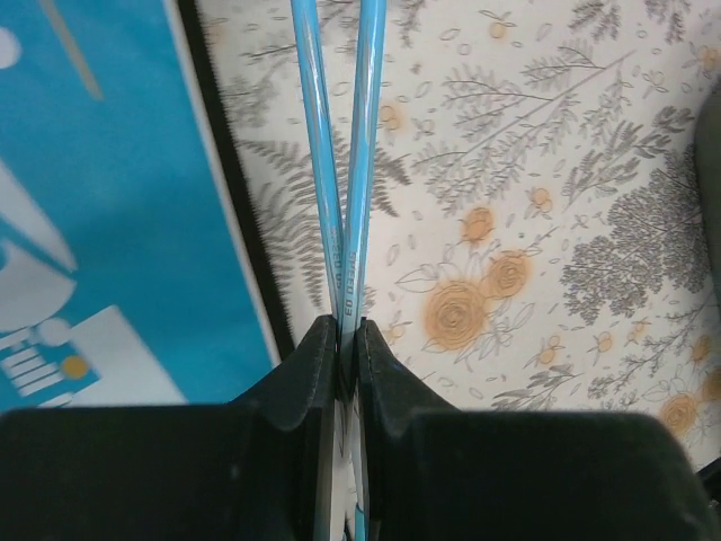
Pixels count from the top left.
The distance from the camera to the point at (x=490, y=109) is 10 inches.
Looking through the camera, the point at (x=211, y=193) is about 8 inches away.
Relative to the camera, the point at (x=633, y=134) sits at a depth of 11 inches.
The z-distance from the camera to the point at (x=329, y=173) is 5 inches.
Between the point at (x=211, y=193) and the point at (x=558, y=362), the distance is 10 inches.
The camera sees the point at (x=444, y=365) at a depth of 11 inches.
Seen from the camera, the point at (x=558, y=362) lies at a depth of 12 inches.
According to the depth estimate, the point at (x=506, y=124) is 10 inches from the camera.
